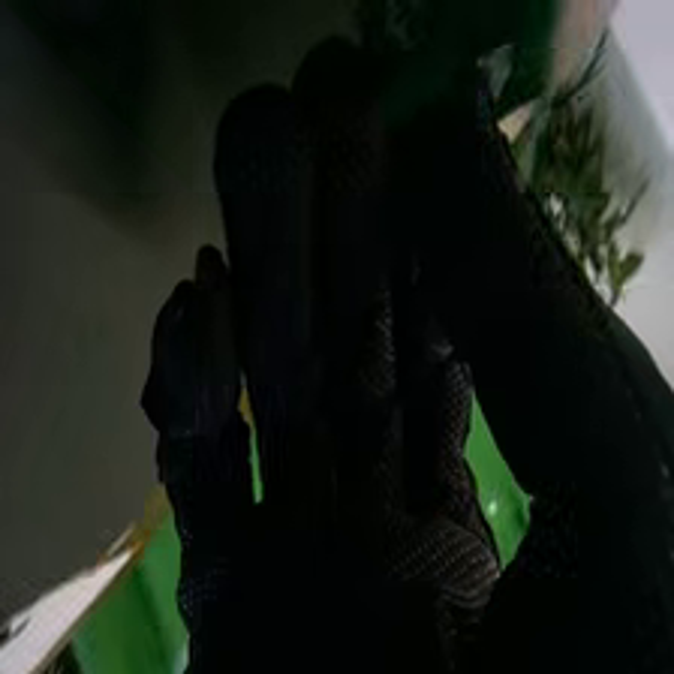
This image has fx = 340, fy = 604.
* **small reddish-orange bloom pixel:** Not in this picture
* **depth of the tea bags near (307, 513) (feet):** Can't see any tea bags
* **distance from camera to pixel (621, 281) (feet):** 8.6
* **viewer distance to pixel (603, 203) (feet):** 8.4
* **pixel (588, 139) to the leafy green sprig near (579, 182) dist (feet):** 0.6
